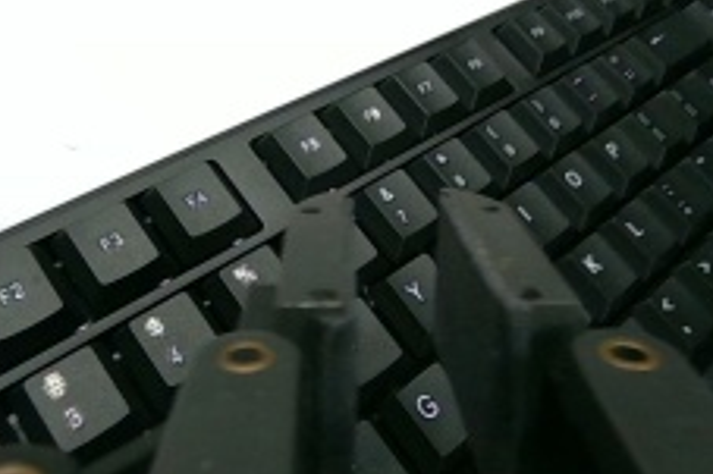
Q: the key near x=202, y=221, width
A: 0.016 m
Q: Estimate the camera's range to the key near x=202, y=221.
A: 0.134 m.
